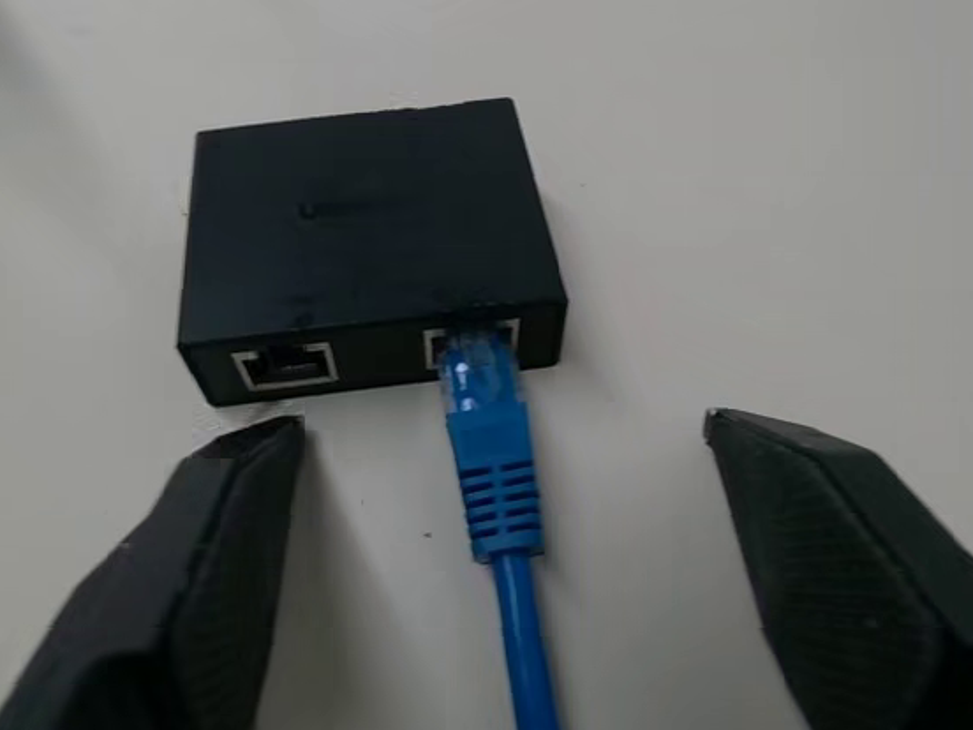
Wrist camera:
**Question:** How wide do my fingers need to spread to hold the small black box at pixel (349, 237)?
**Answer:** 5.1 cm.

